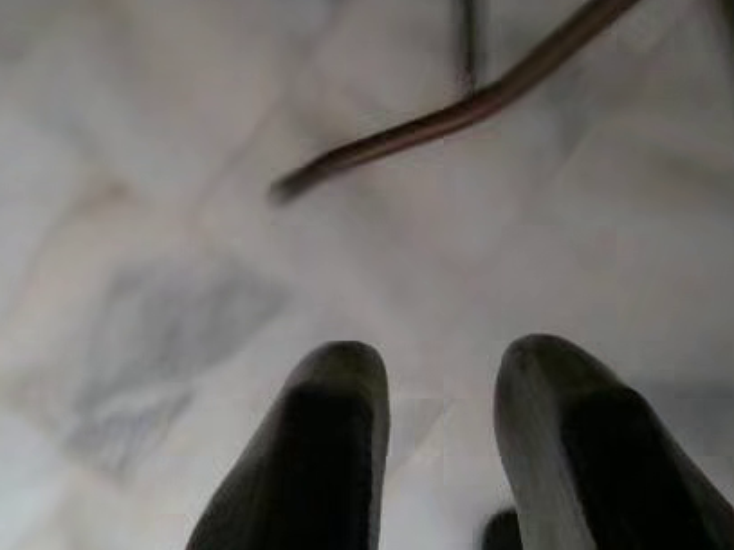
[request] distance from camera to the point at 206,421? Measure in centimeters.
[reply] 70.5cm
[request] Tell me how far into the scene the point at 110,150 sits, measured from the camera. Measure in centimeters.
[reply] 82.7cm
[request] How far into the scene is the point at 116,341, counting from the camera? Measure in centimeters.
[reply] 75.7cm
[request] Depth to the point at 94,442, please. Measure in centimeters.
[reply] 72.0cm
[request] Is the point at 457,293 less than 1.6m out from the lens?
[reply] yes
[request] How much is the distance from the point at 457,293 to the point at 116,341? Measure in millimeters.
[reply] 352mm
